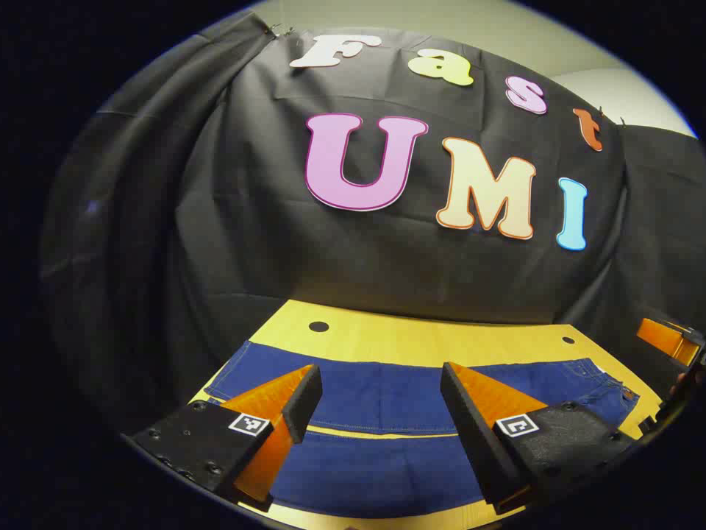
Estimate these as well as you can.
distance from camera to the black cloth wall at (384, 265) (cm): 59.5
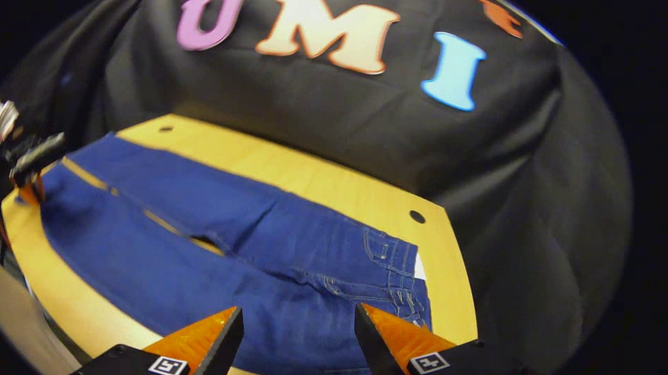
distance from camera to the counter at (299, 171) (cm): 61.5
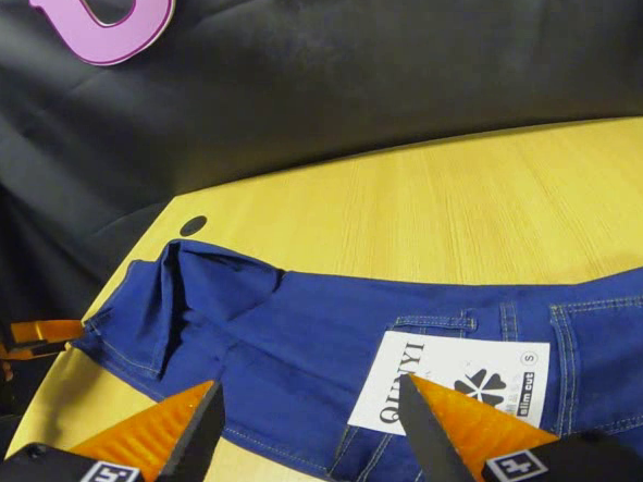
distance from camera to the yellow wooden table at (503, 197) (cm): 38.2
